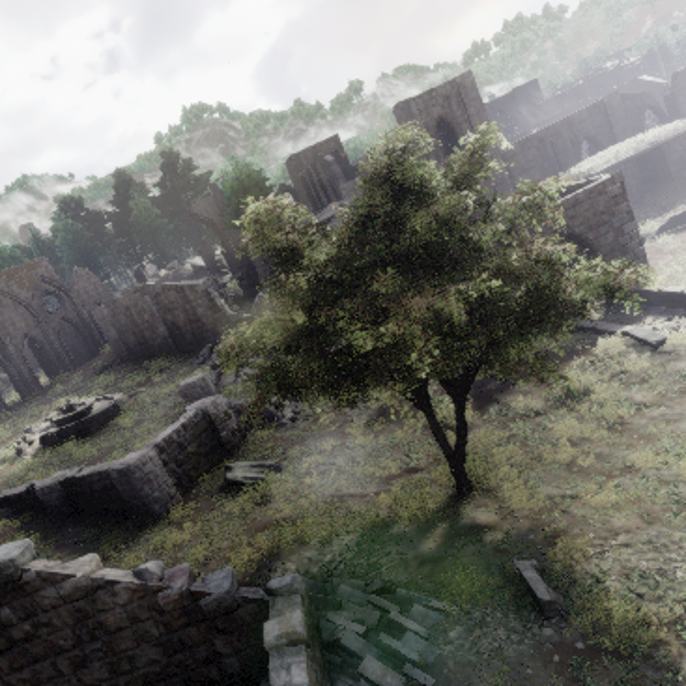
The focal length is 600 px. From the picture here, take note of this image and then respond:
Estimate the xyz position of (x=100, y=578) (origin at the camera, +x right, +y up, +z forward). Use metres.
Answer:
(-4.78, -4.65, 11.07)

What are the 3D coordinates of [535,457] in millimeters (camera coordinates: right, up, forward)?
(5658, -3474, 18188)

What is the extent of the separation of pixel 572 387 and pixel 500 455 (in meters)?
3.98

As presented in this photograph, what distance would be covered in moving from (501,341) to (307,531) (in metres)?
7.71

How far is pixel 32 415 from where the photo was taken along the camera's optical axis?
129 feet

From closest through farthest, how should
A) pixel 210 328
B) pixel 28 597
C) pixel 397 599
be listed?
pixel 28 597, pixel 397 599, pixel 210 328

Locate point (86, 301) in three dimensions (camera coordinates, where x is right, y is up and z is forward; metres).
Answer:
(-23.27, 3.57, 52.62)

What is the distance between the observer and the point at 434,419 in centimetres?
1710

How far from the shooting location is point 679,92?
48.8m

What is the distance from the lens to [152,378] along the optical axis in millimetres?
39026

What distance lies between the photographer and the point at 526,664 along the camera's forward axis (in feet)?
36.7

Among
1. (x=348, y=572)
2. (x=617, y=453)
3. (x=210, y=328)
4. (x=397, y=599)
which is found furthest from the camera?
(x=210, y=328)

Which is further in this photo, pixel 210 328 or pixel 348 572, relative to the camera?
pixel 210 328

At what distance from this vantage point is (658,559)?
12705 millimetres

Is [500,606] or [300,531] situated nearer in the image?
[500,606]

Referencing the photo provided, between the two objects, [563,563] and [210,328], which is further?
[210,328]

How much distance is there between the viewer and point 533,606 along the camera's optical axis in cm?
1249

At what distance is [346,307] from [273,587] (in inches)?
241

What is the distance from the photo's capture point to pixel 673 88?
48729 mm

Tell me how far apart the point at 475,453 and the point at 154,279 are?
63.4 meters

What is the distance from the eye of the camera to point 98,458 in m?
28.5

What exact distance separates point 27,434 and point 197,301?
1450 cm

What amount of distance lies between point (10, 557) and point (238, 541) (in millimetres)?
8222
